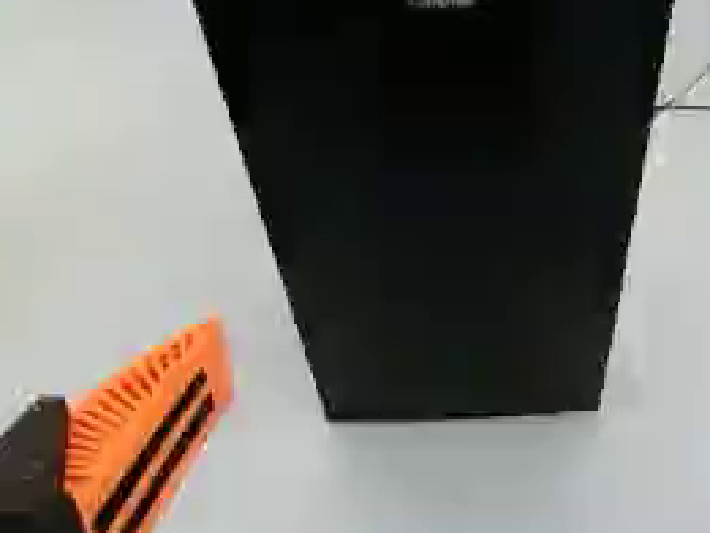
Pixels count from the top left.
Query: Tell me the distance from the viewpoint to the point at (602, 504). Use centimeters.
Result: 97.5 cm.
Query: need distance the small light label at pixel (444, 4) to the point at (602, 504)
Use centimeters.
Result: 78.1 cm.
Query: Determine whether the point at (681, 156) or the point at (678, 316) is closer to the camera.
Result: The point at (678, 316).
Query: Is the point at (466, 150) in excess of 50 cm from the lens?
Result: Yes.
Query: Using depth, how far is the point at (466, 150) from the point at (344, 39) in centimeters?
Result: 18.1 cm.
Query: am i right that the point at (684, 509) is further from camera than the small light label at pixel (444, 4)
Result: Yes.
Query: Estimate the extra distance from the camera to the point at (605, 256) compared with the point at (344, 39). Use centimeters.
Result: 17.3 cm.
